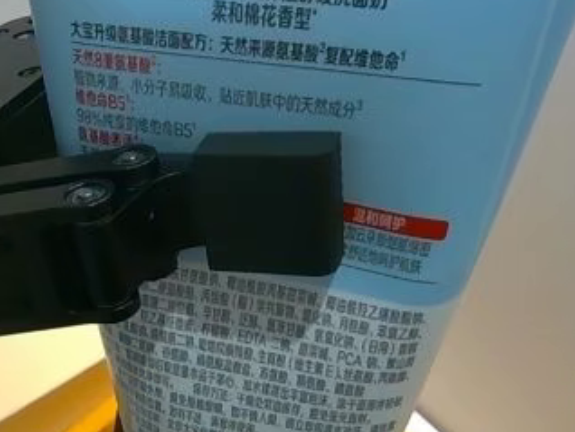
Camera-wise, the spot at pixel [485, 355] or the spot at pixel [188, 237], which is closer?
the spot at pixel [188, 237]
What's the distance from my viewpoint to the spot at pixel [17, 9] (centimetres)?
61.4 centimetres
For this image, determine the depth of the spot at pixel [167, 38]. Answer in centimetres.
8.1 centimetres
